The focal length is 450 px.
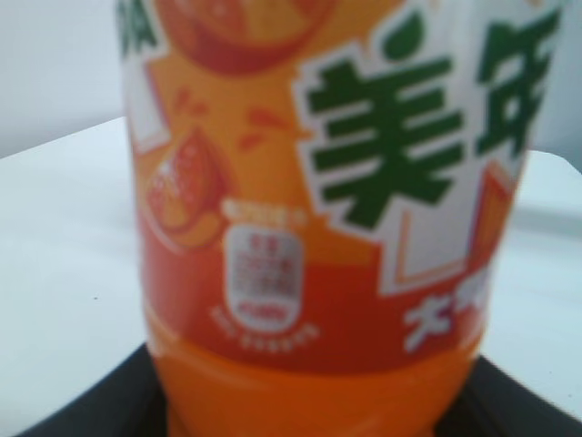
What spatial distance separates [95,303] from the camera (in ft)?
0.725

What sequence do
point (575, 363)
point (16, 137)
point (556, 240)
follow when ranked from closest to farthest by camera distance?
point (575, 363) < point (556, 240) < point (16, 137)

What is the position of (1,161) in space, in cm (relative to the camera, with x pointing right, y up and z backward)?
(-24.3, 3.5, -37.8)

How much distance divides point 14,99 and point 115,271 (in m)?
0.379

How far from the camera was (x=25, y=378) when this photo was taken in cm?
17.6

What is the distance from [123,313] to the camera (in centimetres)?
21.6

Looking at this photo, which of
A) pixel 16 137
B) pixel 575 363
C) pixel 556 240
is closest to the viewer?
pixel 575 363

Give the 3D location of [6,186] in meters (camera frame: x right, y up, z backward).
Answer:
(-0.211, 0.013, -0.335)

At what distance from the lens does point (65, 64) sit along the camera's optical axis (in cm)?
56.8

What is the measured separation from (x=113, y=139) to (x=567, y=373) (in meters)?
0.417

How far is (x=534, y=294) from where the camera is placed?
0.258 meters

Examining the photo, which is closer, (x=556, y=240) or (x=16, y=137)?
(x=556, y=240)

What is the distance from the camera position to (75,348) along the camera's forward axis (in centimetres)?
19.4

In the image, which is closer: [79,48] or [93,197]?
[93,197]

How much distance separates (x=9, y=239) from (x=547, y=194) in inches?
16.42

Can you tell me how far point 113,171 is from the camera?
0.377 meters

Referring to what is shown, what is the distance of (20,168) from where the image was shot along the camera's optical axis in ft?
1.208

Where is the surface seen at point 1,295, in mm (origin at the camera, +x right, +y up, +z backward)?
(-142, -45, -221)

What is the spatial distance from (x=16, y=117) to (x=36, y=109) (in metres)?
0.029

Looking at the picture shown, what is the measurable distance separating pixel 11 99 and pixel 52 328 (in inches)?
16.12

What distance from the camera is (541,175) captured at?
1.466 feet

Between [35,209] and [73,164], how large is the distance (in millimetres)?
89

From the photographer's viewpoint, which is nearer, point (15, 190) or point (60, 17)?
point (15, 190)
